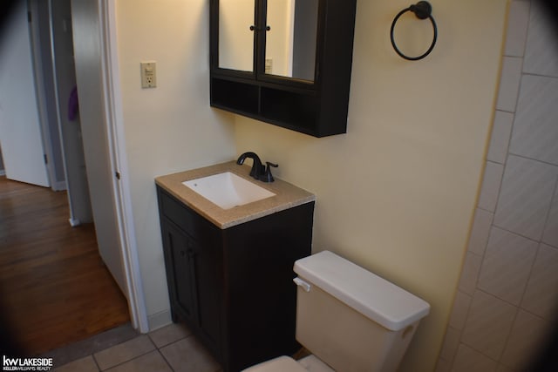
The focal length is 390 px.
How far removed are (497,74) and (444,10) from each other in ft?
0.80

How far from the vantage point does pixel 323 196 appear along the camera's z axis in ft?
5.50

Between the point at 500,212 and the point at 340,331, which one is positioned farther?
the point at 340,331

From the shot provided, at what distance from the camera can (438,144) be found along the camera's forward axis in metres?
1.21

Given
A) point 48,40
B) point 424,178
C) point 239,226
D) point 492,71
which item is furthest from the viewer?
point 48,40

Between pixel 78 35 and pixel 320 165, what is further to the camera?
pixel 78 35

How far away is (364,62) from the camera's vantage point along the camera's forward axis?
1.37 metres

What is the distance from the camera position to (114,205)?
1920mm

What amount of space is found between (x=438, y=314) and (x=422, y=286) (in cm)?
10

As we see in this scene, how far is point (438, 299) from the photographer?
51.7 inches

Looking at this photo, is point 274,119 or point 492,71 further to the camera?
point 274,119

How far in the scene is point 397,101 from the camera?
130cm

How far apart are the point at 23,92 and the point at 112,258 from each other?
2.08 m

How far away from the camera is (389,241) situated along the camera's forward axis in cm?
143

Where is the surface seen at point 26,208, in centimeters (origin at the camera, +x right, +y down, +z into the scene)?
(-220, 20, 339)

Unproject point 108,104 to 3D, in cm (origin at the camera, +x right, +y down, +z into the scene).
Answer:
(-74, -35, 168)

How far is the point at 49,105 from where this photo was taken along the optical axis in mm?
3547

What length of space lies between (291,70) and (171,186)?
0.77m

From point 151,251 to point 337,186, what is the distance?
104cm

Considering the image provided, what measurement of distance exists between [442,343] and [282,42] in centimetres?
126

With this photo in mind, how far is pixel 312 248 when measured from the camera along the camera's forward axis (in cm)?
180

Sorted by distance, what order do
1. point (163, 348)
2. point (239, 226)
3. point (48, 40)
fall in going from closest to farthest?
point (239, 226) → point (163, 348) → point (48, 40)

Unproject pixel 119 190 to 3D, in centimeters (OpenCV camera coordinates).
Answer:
(-74, 2, 181)
